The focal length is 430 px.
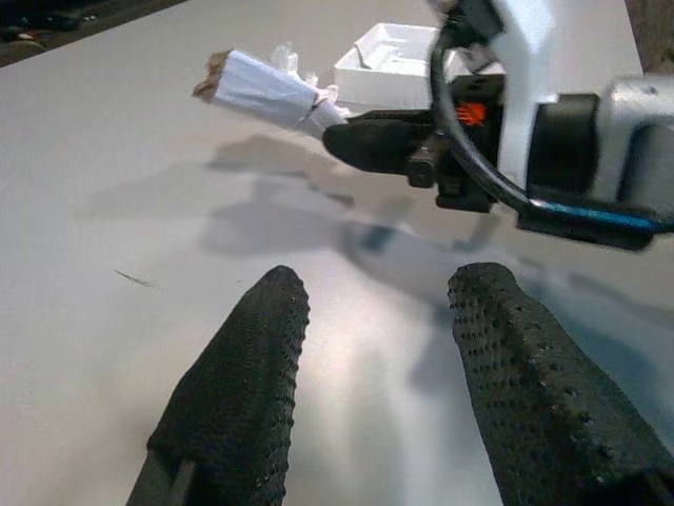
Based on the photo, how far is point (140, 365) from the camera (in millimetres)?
191

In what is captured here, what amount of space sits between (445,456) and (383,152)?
142 mm

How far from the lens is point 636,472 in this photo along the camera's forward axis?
0.174ft

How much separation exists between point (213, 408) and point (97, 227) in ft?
0.803

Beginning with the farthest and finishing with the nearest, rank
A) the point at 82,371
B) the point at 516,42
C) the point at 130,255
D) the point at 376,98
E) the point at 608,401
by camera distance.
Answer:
the point at 376,98 → the point at 130,255 → the point at 82,371 → the point at 516,42 → the point at 608,401

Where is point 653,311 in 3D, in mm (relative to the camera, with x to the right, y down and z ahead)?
(150, 27, 204)

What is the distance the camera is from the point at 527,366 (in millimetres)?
65

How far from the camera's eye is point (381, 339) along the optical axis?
199 millimetres

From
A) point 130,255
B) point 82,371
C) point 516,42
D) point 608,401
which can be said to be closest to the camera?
point 608,401

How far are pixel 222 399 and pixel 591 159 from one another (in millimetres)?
167

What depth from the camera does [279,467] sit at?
2.87 inches

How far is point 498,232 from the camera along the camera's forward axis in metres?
0.247

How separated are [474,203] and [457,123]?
59mm

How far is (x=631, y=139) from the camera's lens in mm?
154

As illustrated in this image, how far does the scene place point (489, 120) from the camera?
0.177 meters

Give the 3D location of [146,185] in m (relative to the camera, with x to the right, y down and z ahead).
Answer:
(-0.134, -0.048, 0.296)

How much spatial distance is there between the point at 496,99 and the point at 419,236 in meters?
0.090

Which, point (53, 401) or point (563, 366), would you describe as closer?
point (563, 366)

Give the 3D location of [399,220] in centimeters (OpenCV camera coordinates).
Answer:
(3.6, -2.0, 25.7)

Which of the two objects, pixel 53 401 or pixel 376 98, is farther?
pixel 376 98

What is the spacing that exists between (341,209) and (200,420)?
215 mm

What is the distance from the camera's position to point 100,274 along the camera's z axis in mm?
233

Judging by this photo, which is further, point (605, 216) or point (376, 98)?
point (376, 98)
